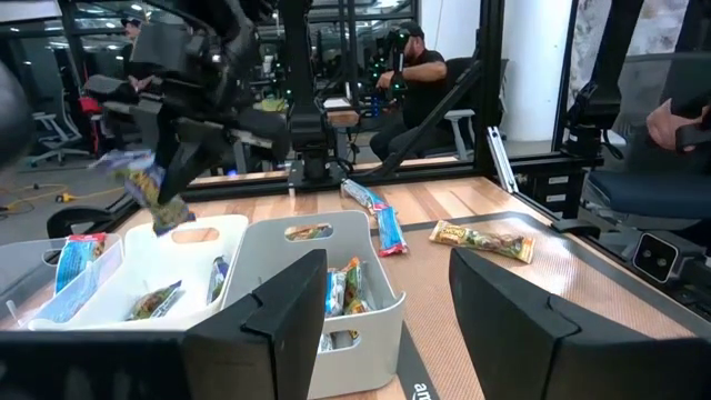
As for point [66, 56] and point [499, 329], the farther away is point [66, 56].
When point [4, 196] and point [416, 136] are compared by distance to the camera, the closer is point [416, 136].
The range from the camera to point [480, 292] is 84 millimeters.
